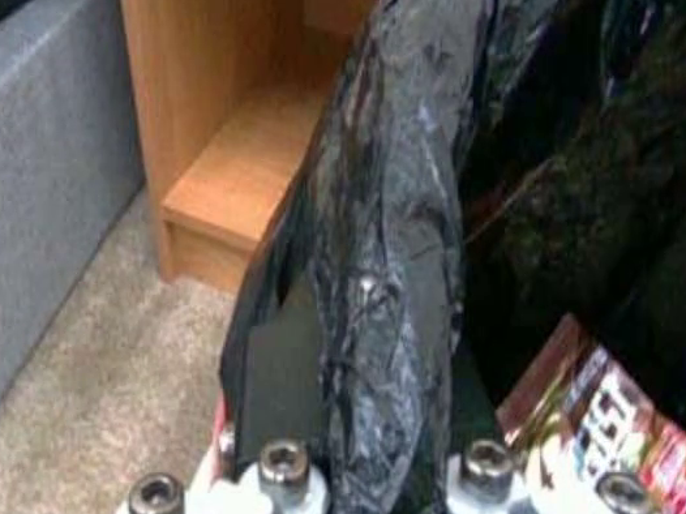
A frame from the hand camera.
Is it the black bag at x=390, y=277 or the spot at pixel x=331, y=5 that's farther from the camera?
The spot at pixel x=331, y=5.
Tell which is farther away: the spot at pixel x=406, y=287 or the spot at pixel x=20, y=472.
The spot at pixel x=20, y=472.
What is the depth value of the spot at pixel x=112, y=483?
470 mm.
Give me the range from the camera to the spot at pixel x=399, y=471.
88 mm.
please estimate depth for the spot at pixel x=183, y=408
519 mm.
